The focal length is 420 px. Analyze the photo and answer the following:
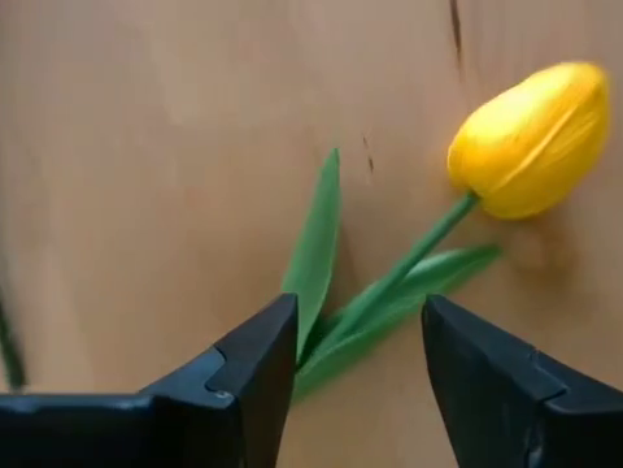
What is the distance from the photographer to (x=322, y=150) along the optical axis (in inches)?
5.87

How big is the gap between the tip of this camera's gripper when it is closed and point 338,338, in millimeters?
44

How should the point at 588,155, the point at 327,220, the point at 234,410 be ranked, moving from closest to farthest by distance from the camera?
the point at 234,410, the point at 588,155, the point at 327,220

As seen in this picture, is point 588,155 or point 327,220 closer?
point 588,155

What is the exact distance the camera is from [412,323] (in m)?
0.153

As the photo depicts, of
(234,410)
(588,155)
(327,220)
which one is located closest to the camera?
(234,410)

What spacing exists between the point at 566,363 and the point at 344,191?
0.345 ft

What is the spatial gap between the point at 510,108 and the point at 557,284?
0.071m

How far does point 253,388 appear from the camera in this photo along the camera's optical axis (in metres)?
0.062

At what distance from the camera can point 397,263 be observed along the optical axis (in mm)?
151

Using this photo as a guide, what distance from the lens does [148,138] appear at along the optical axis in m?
0.150

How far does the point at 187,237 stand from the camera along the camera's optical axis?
15.2 centimetres

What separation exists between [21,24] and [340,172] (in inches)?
4.81

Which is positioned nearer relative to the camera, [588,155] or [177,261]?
[588,155]

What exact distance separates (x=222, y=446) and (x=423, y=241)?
11.3cm

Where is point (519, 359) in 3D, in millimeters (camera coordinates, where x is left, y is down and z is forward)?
(-34, 21, 67)

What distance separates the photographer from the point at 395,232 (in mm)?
150

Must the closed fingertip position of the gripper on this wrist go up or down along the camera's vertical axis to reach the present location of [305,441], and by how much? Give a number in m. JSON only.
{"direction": "down", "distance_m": 0.058}

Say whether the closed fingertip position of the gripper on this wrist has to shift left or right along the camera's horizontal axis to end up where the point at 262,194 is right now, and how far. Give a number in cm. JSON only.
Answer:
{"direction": "left", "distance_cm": 3.1}

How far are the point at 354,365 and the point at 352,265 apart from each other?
0.122 ft

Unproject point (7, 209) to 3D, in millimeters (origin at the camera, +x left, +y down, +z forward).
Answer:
(109, -9, 153)

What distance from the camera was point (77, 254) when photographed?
0.503 feet

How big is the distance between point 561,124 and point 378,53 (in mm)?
65

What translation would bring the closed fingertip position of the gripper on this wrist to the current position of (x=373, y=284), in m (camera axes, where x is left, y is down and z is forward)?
(-0.009, -0.002, 0.043)

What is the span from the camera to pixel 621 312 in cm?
15.1

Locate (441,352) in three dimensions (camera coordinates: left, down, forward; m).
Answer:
(-0.028, 0.025, 0.089)
